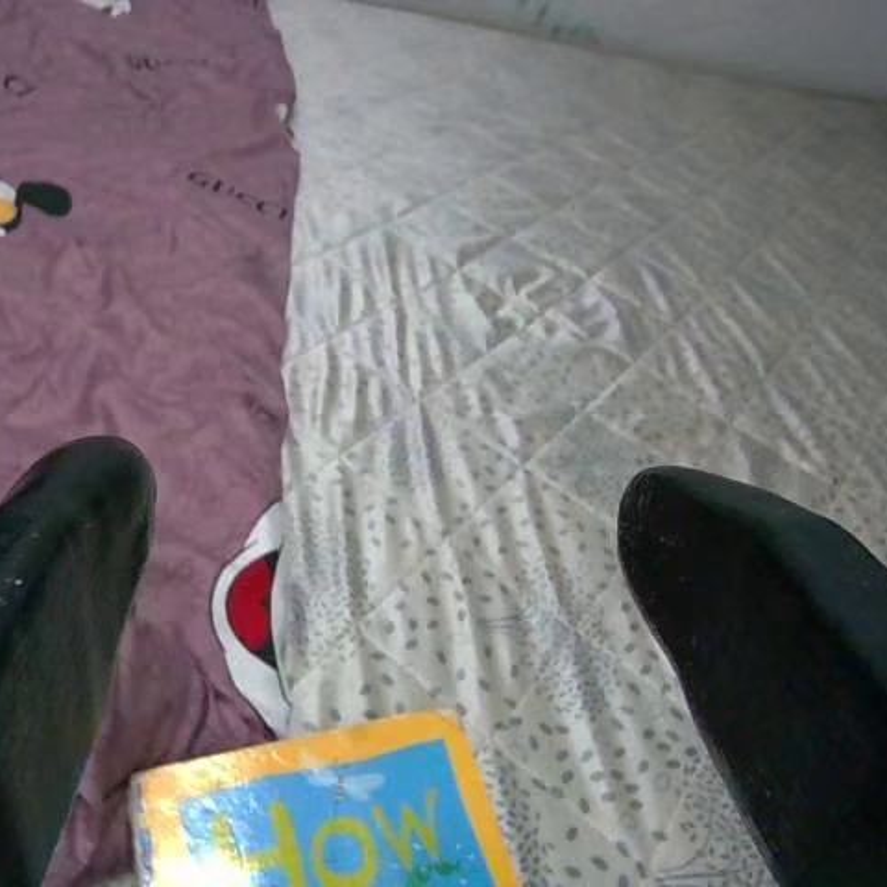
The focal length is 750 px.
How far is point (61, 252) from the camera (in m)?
0.576
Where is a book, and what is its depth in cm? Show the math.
Pixel: (381, 802)
Edge pixels: (132, 799), (488, 799)
Size in the image = 488 - 132 = 356 px
True size ~ 16.7 cm
Distance from the camera = focal length * true size / size in the image = 750 * 16.7 / 356 = 35.2 cm
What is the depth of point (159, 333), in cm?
52.2
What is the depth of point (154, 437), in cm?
45.1
